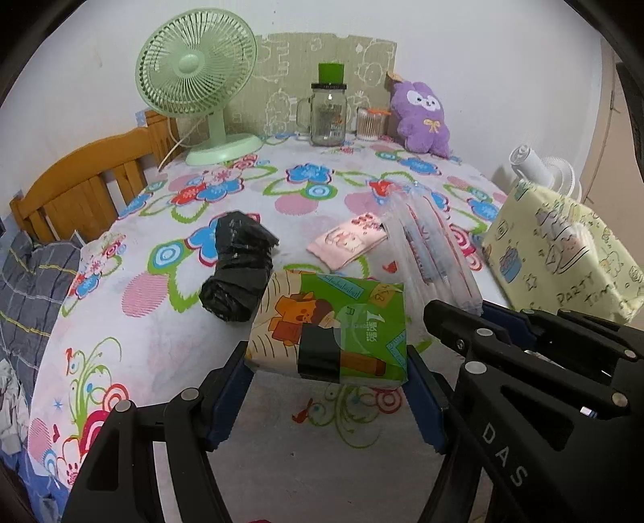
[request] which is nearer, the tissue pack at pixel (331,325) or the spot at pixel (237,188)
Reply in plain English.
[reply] The tissue pack at pixel (331,325), by the look of it.
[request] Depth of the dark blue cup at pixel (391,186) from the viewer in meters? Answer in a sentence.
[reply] I don't see the dark blue cup anywhere in the frame.
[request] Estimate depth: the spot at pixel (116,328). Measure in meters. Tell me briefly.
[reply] Close to 0.159 metres.
